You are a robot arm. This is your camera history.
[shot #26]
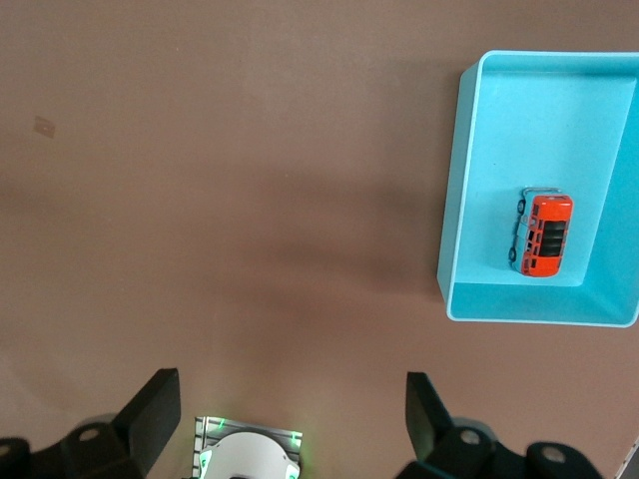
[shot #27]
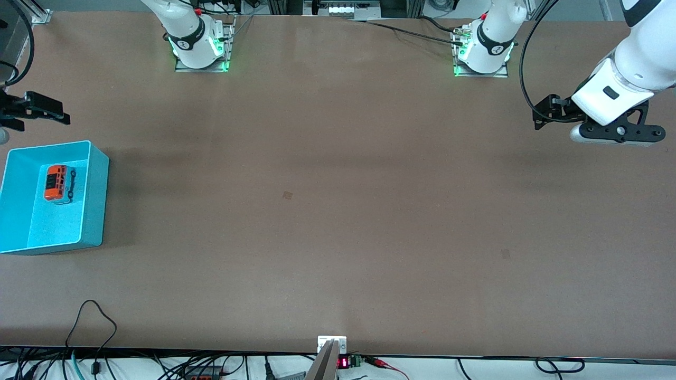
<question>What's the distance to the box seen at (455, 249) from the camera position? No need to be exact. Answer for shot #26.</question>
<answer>~464 millimetres</answer>
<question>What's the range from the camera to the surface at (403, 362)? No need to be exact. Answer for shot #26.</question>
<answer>~643 millimetres</answer>
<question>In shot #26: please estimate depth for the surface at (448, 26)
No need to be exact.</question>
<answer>~487 millimetres</answer>
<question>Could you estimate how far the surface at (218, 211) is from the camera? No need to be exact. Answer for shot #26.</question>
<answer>~579 millimetres</answer>
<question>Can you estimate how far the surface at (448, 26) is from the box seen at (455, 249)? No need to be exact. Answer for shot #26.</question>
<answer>~285 millimetres</answer>
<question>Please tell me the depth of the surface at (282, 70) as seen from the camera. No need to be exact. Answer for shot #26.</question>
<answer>~513 millimetres</answer>
